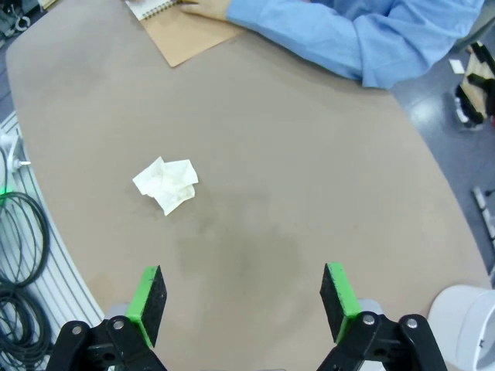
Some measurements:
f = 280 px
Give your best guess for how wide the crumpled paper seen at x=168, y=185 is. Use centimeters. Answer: 7.1 centimetres.
